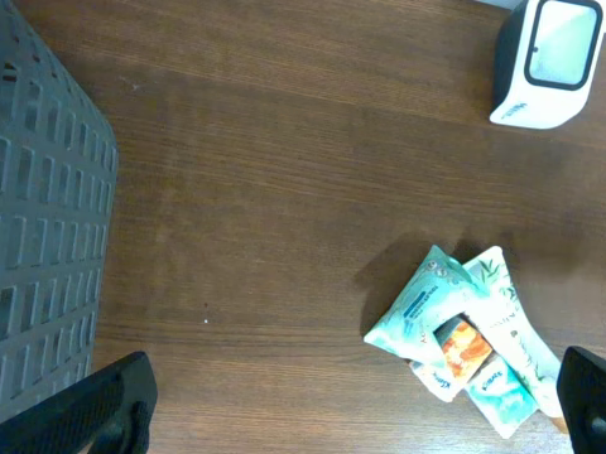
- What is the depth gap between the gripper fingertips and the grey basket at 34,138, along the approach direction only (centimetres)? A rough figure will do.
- 15 cm
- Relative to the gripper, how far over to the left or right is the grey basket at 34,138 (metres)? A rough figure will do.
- Left 0.18 m
